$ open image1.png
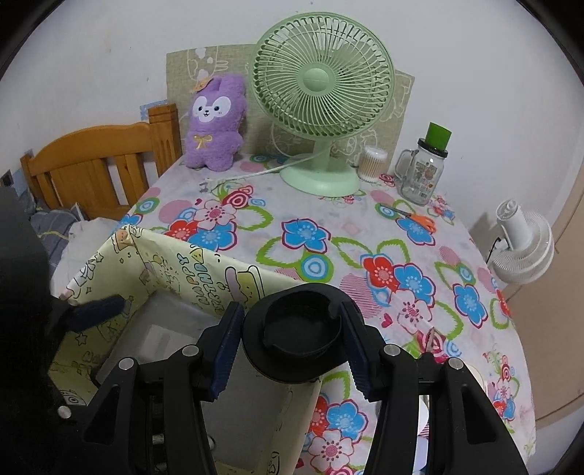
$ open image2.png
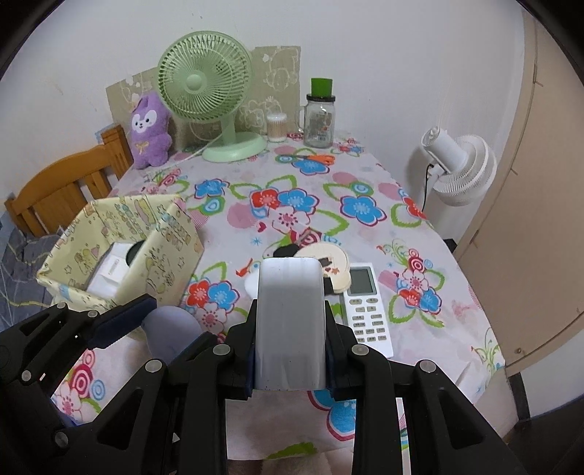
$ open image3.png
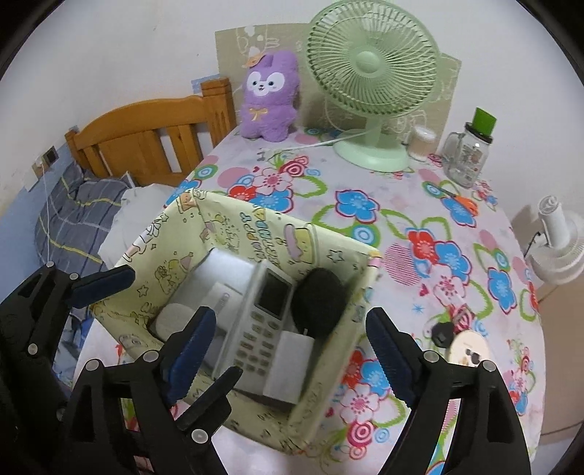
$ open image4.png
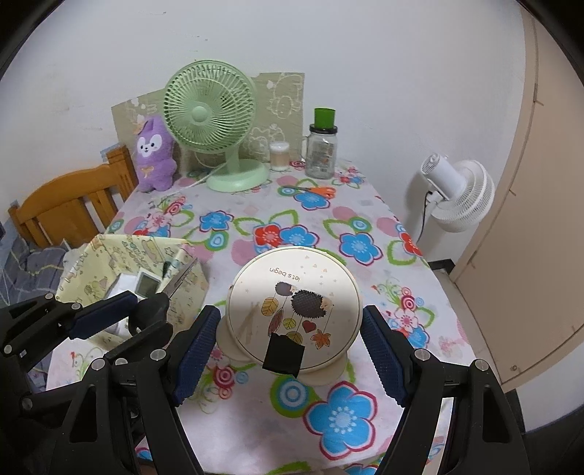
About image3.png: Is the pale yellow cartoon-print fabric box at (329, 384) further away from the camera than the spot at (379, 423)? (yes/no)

No.

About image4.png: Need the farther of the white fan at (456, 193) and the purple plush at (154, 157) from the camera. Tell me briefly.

The white fan is further away.

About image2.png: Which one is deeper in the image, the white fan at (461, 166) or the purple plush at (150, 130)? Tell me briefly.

The white fan.

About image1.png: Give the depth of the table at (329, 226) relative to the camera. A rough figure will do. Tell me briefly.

0.35 metres, roughly.

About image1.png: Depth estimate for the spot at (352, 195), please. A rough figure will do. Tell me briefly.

Close to 0.43 metres.

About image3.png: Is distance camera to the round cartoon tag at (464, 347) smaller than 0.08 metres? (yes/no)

No.

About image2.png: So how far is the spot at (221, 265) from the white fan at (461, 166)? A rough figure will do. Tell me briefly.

~0.76 metres

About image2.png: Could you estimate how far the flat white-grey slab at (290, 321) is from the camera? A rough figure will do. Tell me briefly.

0.08 metres, roughly.

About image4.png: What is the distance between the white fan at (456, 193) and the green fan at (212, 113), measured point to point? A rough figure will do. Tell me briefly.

approx 0.74 metres

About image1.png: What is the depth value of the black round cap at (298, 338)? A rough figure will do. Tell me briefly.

Close to 0.11 metres.

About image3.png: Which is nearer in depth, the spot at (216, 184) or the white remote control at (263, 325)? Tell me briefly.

Looks like the white remote control at (263, 325).

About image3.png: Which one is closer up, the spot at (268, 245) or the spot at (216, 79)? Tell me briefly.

The spot at (268, 245).

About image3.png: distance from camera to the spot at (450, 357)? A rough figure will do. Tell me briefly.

The depth is 0.18 metres.

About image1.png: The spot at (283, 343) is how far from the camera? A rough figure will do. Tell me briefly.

Roughly 0.10 metres.

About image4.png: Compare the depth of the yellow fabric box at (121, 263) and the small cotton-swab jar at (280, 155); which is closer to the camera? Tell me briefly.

The yellow fabric box.

